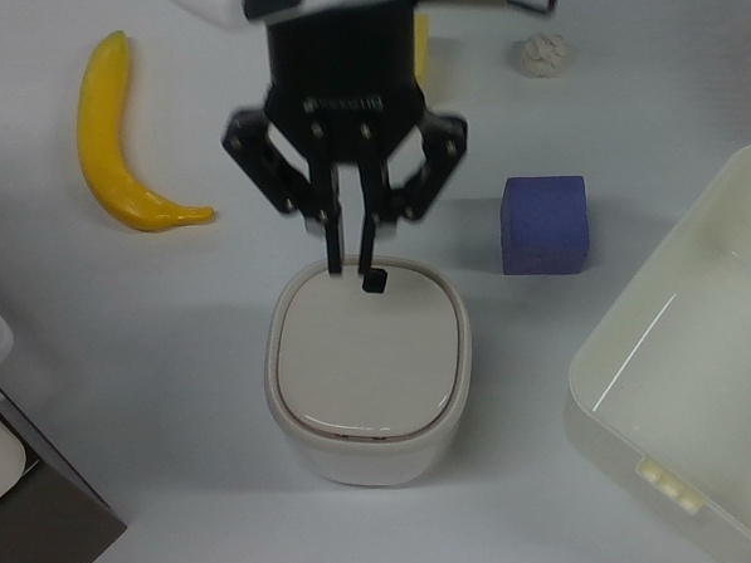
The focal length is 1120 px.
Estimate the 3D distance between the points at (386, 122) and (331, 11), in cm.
7.0
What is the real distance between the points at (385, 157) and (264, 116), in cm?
6.6
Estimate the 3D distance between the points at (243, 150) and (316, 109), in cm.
4.7
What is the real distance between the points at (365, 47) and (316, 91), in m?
0.033
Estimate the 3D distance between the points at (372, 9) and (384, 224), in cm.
13.7
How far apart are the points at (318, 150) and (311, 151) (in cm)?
0.5
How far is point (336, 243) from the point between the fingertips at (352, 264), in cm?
1.9
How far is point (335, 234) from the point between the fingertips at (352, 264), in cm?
2.9
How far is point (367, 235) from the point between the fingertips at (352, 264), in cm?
3.4
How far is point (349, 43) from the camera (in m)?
0.527
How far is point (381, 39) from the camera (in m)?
0.533
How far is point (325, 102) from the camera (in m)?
0.544
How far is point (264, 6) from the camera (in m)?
0.483
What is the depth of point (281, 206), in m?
0.612
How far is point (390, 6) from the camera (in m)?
0.534
